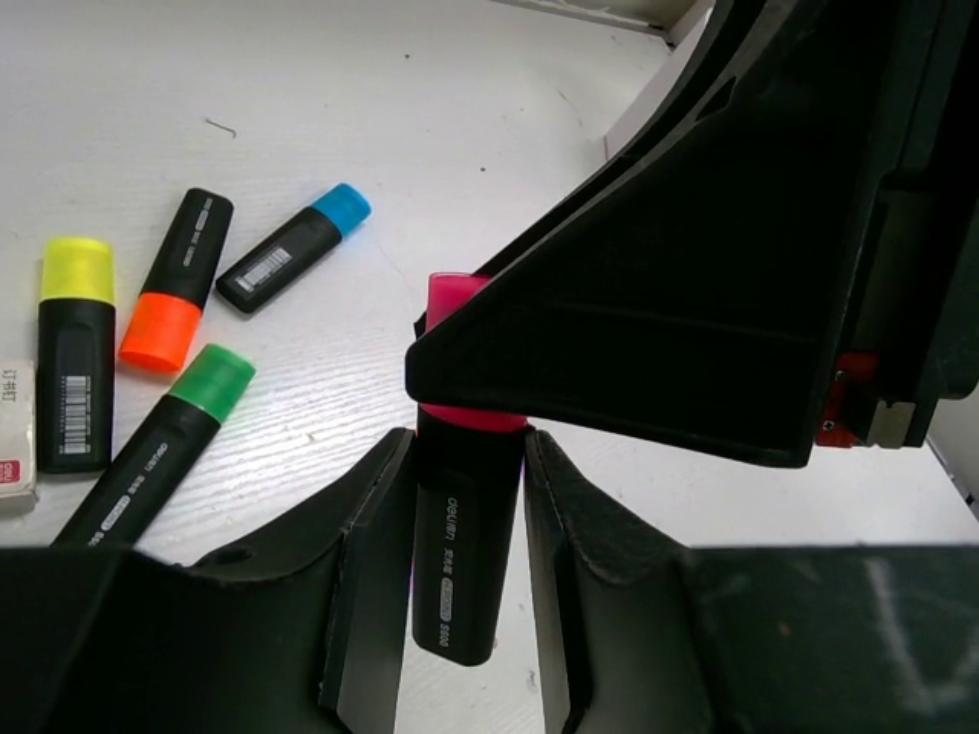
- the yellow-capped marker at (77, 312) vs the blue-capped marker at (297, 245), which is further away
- the blue-capped marker
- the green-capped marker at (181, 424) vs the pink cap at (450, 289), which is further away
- the green-capped marker
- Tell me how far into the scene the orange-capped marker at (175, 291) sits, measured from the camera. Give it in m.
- 0.274 meters
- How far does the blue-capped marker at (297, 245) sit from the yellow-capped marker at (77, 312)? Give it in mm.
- 109 millimeters
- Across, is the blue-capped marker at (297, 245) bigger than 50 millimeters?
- no
